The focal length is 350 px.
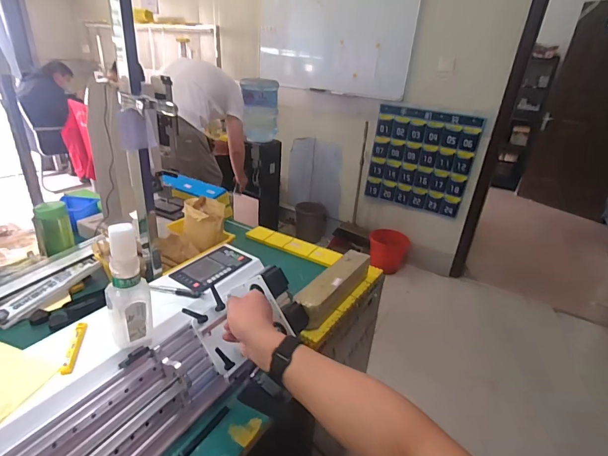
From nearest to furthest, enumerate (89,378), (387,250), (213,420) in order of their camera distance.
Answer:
1. (89,378)
2. (213,420)
3. (387,250)

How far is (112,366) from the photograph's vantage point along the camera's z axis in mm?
541

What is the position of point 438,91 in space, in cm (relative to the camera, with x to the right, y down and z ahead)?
(74.4, -75.5, 193.2)

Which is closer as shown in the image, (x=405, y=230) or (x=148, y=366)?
(x=148, y=366)

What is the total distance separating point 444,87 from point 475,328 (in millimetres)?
1381

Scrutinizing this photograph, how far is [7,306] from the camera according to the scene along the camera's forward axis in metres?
0.79

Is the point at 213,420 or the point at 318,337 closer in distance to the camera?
the point at 213,420

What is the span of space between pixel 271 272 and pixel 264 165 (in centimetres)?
175.2

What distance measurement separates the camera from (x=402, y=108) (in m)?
2.10

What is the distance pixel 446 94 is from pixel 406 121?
0.27 m

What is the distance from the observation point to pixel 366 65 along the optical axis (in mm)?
2096

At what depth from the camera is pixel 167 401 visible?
1.818 ft

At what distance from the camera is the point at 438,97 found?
6.363ft

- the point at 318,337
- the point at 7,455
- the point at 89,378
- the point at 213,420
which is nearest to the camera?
the point at 7,455

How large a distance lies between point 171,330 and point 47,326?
36.2 cm

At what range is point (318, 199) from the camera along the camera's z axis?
2.64m

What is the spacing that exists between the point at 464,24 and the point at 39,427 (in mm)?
2173

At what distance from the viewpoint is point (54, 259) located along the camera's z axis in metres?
0.93

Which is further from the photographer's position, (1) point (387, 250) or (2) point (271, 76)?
(2) point (271, 76)

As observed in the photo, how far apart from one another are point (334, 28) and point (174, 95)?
1144mm

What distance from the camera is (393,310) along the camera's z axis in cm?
232.2

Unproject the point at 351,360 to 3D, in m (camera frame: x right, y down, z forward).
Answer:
(0.123, 0.341, 0.896)

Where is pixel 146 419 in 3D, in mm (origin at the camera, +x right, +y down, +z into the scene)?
(-237, 288, 525)
